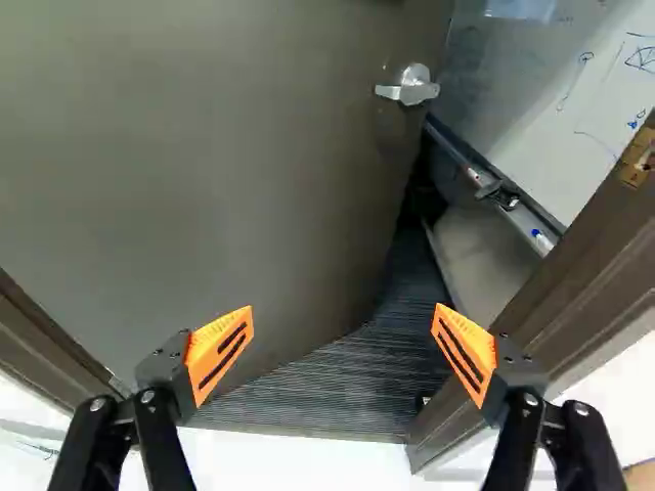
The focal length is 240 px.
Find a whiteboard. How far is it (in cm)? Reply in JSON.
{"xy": [551, 97], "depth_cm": 77.3}
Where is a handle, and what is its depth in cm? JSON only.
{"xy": [415, 89], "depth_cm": 52.3}
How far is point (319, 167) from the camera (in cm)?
58.1
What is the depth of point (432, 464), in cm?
66.5
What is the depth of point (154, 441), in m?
0.085
